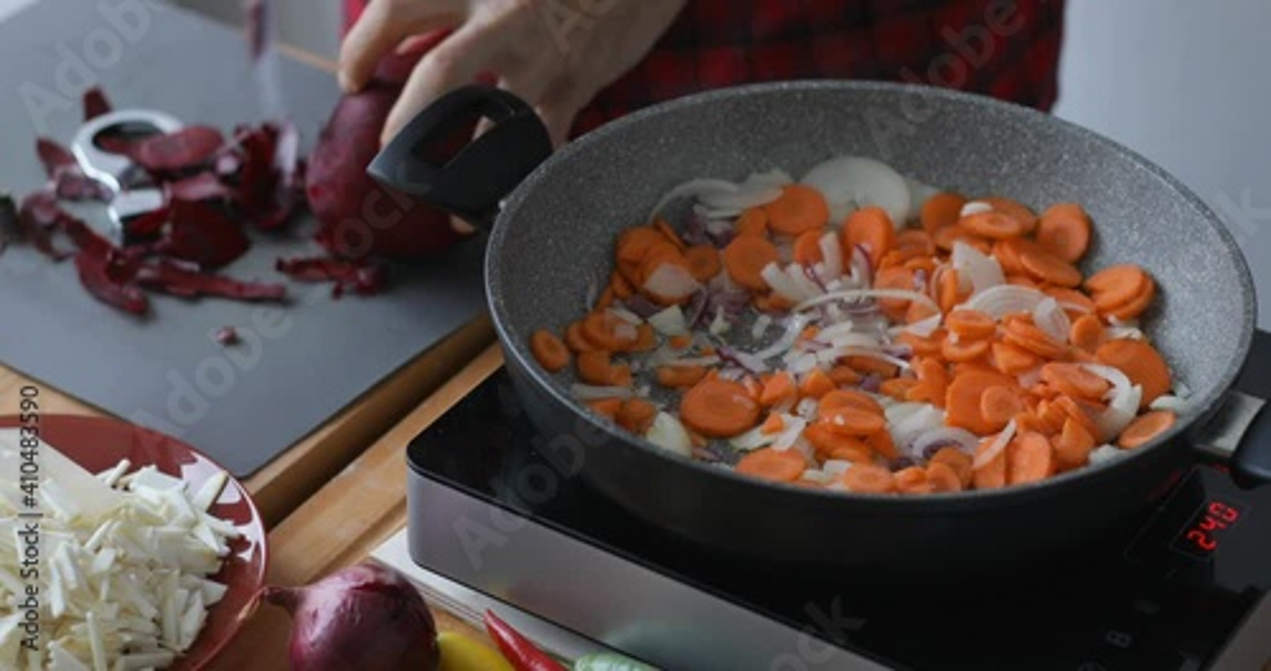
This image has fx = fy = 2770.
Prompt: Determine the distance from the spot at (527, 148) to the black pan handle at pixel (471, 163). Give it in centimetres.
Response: 3.0 cm.

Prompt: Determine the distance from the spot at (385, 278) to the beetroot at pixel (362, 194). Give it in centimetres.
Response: 4.5 cm.

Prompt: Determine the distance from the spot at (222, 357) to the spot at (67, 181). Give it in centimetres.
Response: 16.9 cm.

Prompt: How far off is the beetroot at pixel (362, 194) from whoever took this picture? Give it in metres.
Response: 1.304 m.

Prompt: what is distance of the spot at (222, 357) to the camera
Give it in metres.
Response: 1.269 m.

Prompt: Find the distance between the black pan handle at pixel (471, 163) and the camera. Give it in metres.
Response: 1.132 m.

